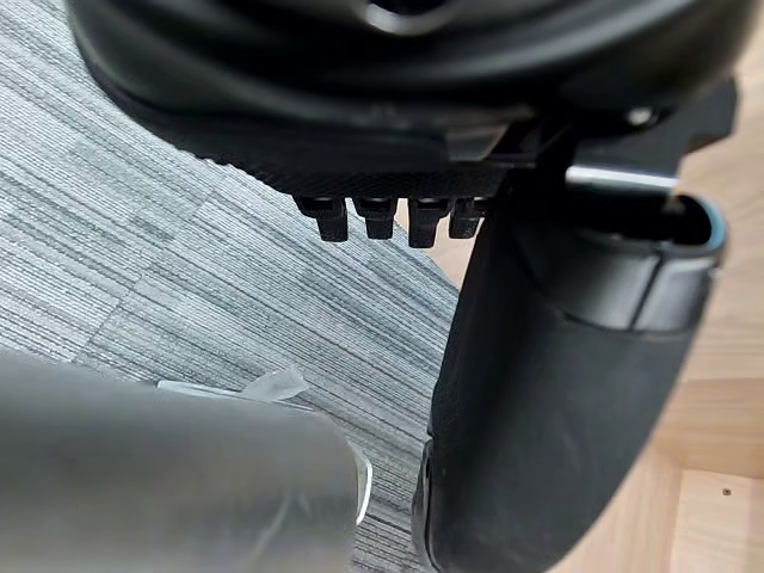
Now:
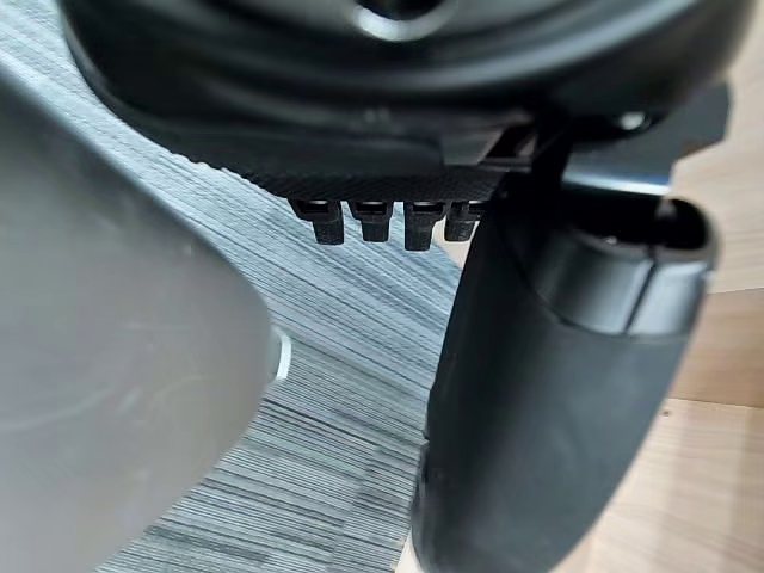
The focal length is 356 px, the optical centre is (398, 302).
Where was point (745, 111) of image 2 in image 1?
out of view
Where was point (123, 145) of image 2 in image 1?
[158, 205]
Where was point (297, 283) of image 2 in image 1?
[330, 349]
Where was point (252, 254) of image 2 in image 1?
[284, 319]
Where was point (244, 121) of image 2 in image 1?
on the gripper
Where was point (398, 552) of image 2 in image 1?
out of view
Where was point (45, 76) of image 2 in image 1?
[80, 135]
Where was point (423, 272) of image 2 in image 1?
hidden
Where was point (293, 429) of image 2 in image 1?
hidden
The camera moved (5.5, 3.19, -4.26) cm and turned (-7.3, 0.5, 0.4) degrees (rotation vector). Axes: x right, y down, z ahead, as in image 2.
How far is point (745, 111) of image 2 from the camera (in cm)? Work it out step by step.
Match in image 1: out of view, so can't triangulate
Depth ≈ 25.2 cm
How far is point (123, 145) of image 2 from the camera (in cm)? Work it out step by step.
Match in image 1: (158, 205)
Lens distortion: small
Without the rotation = (158, 205) rotated by (7.3, -0.5, -0.4) degrees = (142, 155)
Shift in x = 142 - 123 = 19 px
Pixels from centre = 142 - 398 = -256 px
Depth = (focal length · move right - pixels from centre · move ahead) / shift = (356 · 5.5 - (-256) · (-4.26)) / 19 = (1958 - 1090.56) / 19 = 867.44 / 19 = 45.7 cm
